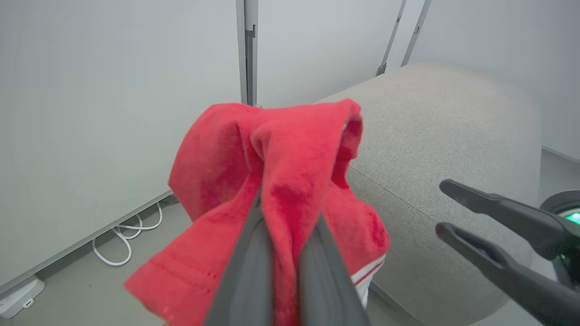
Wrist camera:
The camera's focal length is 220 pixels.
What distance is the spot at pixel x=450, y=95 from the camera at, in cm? 66.6 cm.
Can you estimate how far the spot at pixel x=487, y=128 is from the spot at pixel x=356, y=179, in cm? 39.4 cm.
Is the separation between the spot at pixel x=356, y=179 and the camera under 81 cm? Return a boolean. True
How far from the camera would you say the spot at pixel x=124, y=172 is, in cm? 55.1 cm.
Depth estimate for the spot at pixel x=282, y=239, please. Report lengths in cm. 6.7 cm.
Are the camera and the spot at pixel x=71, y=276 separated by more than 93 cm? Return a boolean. False
